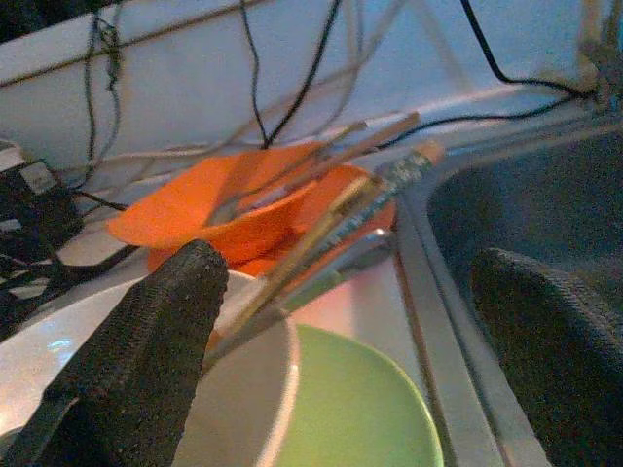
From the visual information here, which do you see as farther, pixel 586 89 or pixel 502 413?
pixel 586 89

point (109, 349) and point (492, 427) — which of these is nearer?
point (109, 349)

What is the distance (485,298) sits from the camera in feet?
0.30

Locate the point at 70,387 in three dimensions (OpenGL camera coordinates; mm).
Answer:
(-35, -22, -56)

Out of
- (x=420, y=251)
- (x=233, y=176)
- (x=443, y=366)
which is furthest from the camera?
(x=233, y=176)

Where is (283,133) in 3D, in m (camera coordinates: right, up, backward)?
(-0.038, 0.124, -0.489)

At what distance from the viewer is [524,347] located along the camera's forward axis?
0.08 meters

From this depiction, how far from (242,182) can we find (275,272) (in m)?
0.27

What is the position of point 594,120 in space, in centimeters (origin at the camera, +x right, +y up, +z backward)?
(29.0, 11.8, -40.6)

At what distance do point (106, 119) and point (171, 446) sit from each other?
20.44 inches

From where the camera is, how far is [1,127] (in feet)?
1.70

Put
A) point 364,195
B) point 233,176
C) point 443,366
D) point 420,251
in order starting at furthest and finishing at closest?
point 233,176 > point 420,251 > point 443,366 > point 364,195

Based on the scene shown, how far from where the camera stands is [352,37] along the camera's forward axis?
0.43 metres

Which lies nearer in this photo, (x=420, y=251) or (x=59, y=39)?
(x=420, y=251)

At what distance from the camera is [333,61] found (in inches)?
17.34

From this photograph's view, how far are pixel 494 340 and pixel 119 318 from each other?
0.259ft

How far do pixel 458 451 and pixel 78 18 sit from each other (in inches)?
20.81

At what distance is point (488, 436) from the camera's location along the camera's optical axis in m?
0.16

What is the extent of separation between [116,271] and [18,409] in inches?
9.74

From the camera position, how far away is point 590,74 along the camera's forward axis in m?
0.43

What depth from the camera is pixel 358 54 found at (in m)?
0.44

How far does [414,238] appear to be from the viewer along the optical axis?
308mm

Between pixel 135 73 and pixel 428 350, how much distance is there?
0.45 m
